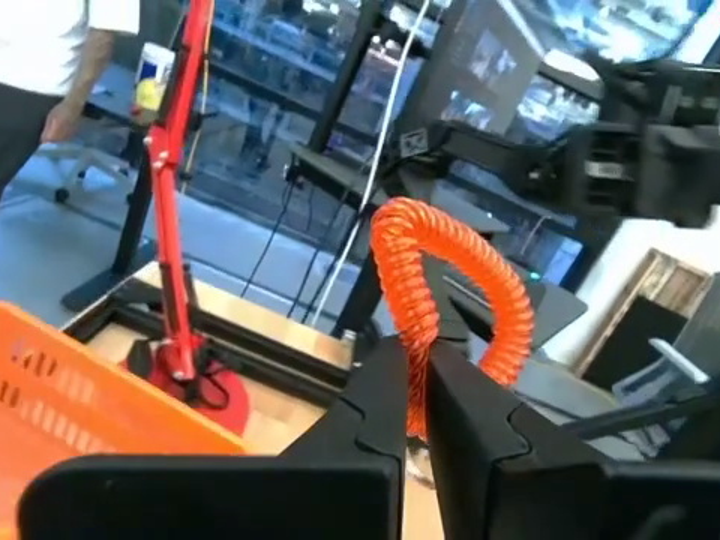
* **the orange basket near (15, 381) observed depth:** 0.23 meters
* **the surface at (86, 375)-the surface at (579, 402) closer to camera:** The surface at (86, 375)
* **distance between the orange basket near (15, 381) and the surface at (213, 191):** 2.82 meters
* **the surface at (269, 36) observed depth:** 2.67 meters
* **the surface at (213, 191) camera range:** 2.91 meters
* **depth reading for the surface at (312, 242):** 2.80 meters
